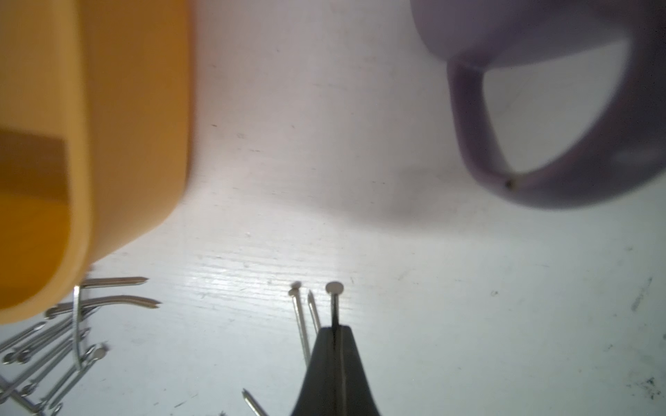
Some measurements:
Q1. Judging by depth only, is pixel (72, 359) nearer to the viewer than pixel (317, 162)?
A: Yes
B: No
A1. B

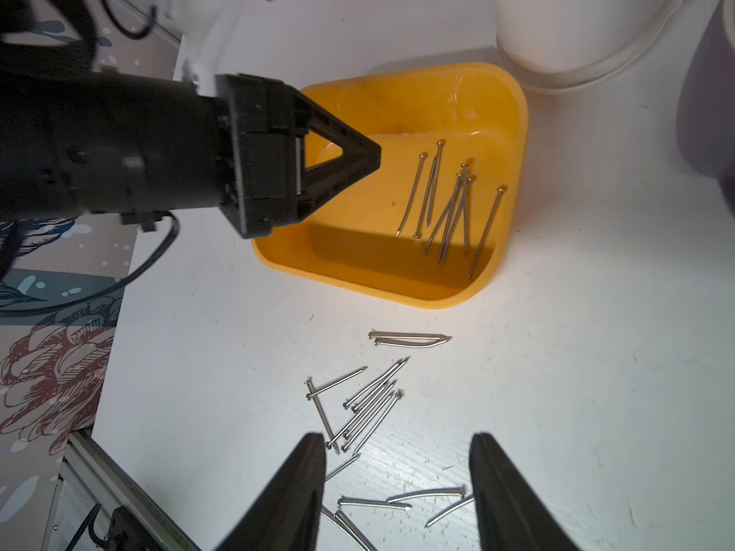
Q2. Judging by depth only, is the white cutlery holder at (569, 33) nearer to the viewer than the dozen loose nails at (373, 405)?
A: No
B: Yes
A2. B

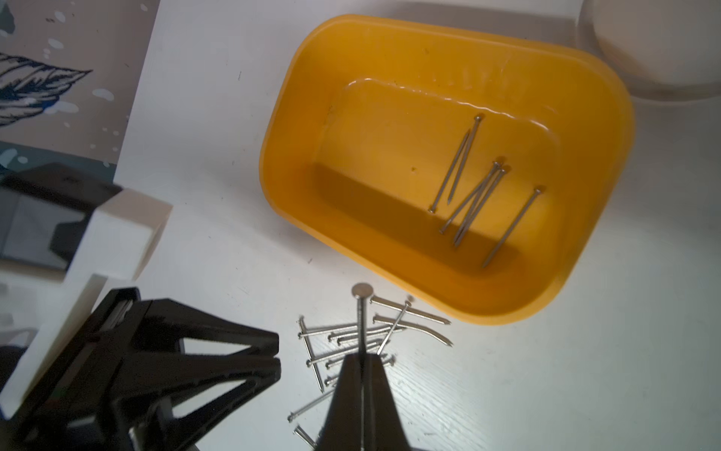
Q3. Judging by depth only, is the single nail at (361, 312) nearer to the viewer than pixel (497, 85)?
A: Yes
B: No
A3. A

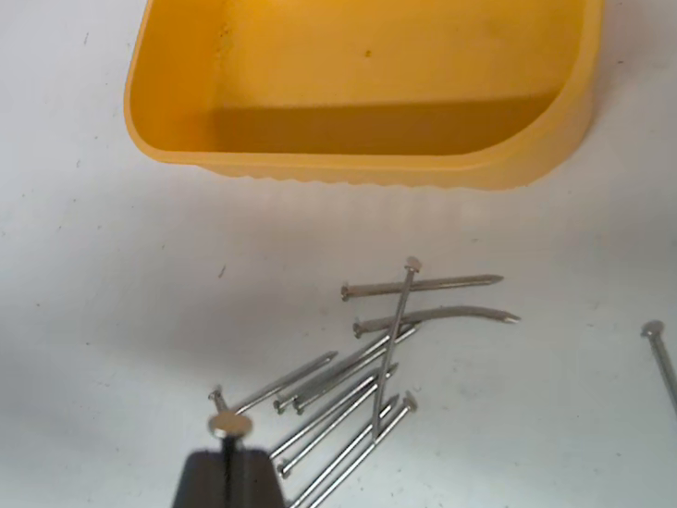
Q4. Judging by depth only, is pixel (546, 424) nearer to the viewer than pixel (334, 241)?
A: No
B: Yes
A4. B

